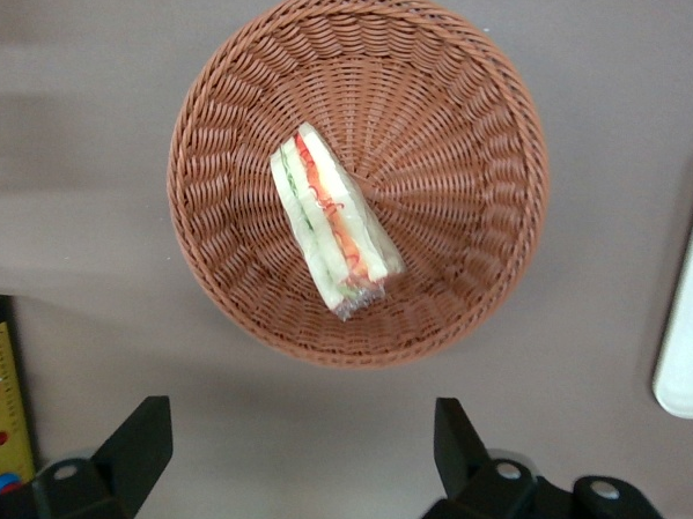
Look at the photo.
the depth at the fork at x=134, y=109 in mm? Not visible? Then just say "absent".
absent
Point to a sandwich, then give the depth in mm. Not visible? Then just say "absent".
x=331, y=232, 307 mm
